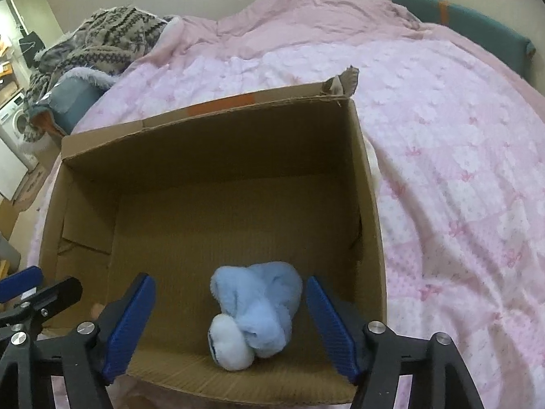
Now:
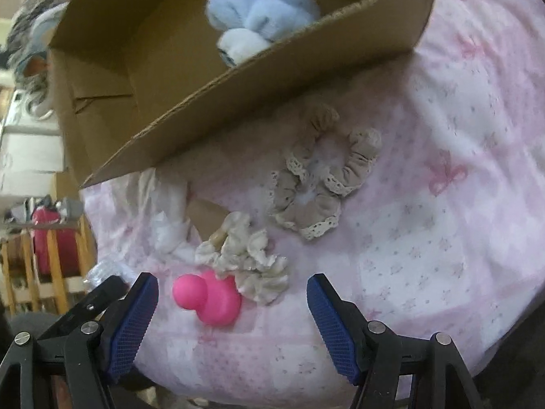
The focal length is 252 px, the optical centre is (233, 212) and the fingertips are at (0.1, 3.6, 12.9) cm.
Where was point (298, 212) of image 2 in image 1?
out of view
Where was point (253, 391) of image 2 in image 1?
out of view
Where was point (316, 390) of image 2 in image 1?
out of view
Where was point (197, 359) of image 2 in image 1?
out of view
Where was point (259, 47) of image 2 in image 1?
[240, 356]
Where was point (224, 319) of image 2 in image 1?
out of view
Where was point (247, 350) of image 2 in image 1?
out of view
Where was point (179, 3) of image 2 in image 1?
[189, 205]
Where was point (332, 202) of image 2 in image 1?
out of view
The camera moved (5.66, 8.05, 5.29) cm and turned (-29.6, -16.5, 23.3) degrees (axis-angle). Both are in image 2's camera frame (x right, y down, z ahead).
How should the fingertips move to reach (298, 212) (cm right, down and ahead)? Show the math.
Match in image 1: out of view, so can't triangulate
Depth ≈ 14.4 cm
Right of the camera = (x - centre x) · depth / focal length = (298 - 233) · 14.4 / 252 = 3.7 cm
Down from the camera = (y - centre y) · depth / focal length = (212 - 212) · 14.4 / 252 = 0.0 cm
Offset = (right, down, depth) - fingertips = (3.7, 0.0, 14.4) - (0.1, 3.6, 12.9) = (3.6, -3.6, 1.5) cm
Would the fingertips close on that exact spot? no
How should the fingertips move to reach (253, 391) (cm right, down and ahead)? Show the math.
Match in image 1: out of view, so can't triangulate
Depth ≈ 15.1 cm
Right of the camera ≈ 1.5 cm
Down from the camera ≈ 13.2 cm
Offset = (right, down, depth) - fingertips = (1.5, 13.2, 15.1) - (0.1, 3.6, 12.9) = (1.4, 9.6, 2.2) cm
Would the fingertips close on that exact spot? no
